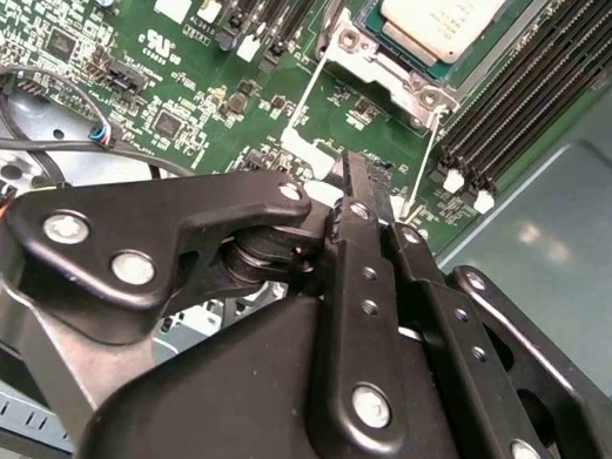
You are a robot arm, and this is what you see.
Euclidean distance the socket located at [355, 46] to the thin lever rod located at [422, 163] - 6.8 cm.
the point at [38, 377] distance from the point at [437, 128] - 19.9 cm.
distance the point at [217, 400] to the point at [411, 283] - 5.7 cm.
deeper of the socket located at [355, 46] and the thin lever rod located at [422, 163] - The thin lever rod.
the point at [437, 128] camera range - 22.5 cm.
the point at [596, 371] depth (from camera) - 15.3 cm.
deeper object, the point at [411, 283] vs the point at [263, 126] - The point at [263, 126].
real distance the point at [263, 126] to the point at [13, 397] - 17.7 cm.
